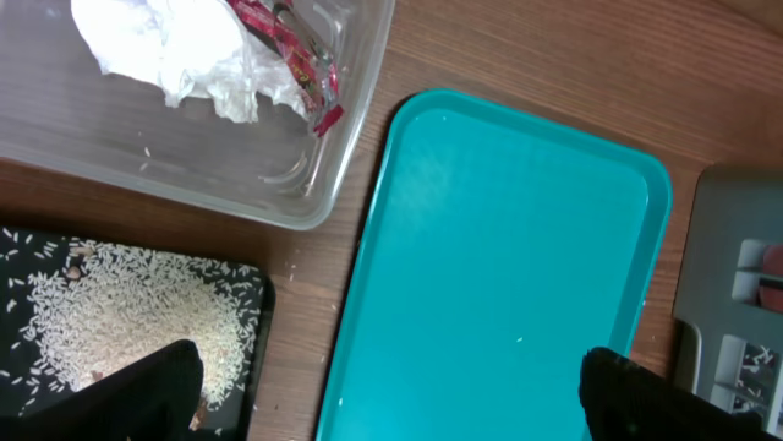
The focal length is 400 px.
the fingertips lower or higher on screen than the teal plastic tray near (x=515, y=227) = Lower
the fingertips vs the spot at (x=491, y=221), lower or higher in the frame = Lower
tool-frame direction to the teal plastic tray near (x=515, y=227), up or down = Down
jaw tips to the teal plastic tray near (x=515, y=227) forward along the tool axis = 27 cm
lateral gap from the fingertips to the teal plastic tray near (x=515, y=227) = Right: 12 cm
